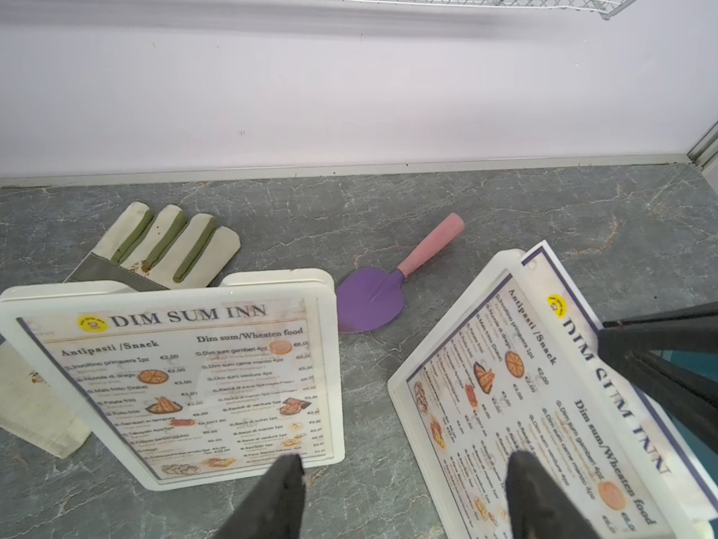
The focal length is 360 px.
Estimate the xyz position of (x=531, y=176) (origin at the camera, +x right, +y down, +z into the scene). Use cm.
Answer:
(28.2, -14.1, 56.5)

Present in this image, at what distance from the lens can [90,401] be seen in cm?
24.8

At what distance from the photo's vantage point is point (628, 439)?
0.549 feet

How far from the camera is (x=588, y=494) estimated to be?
0.630 ft

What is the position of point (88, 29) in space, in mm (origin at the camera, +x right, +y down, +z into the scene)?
(-275, -231, 406)

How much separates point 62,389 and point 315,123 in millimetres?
387

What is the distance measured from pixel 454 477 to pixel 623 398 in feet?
0.576

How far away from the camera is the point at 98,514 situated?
33.3cm

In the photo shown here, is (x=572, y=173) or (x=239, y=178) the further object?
(x=572, y=173)

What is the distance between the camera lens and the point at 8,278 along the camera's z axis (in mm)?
447

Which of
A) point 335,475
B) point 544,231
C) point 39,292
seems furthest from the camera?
point 544,231

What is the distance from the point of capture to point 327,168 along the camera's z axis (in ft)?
1.812

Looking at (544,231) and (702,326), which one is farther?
(544,231)

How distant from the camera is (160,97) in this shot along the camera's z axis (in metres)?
0.465

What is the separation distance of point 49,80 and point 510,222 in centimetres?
58.3

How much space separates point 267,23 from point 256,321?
340 millimetres

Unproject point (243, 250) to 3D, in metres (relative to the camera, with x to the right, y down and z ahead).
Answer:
(-0.141, -0.022, 0.475)

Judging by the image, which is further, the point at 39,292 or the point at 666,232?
the point at 666,232

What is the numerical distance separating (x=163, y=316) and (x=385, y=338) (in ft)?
0.836

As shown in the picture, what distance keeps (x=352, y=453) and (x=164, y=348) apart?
0.691 ft

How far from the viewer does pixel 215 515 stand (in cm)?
33.2

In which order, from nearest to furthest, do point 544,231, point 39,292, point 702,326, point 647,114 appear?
point 702,326
point 39,292
point 544,231
point 647,114

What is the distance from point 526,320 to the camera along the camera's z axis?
0.690ft
